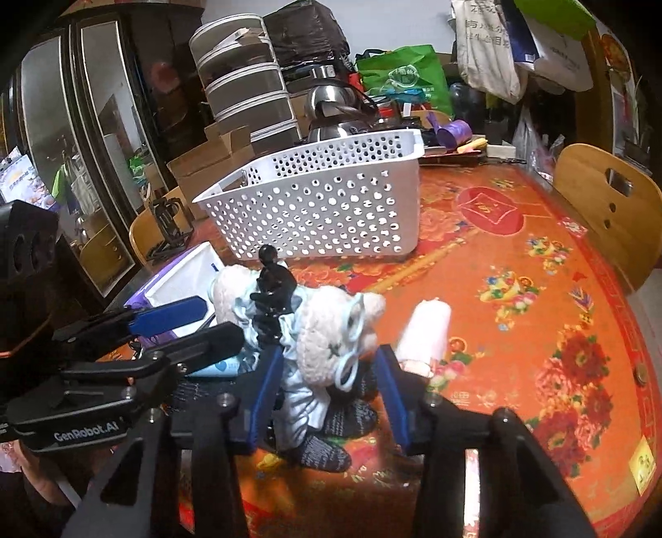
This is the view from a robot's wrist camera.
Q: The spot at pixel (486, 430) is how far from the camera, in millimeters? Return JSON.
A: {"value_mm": 61}
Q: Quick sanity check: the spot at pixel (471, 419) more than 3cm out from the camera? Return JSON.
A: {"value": true}
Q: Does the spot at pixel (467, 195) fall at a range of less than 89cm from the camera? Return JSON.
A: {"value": true}
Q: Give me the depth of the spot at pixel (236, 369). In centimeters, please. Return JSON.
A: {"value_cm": 17.1}
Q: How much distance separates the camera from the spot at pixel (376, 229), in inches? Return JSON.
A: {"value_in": 10.4}
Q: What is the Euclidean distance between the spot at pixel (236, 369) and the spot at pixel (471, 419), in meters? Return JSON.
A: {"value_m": 0.157}
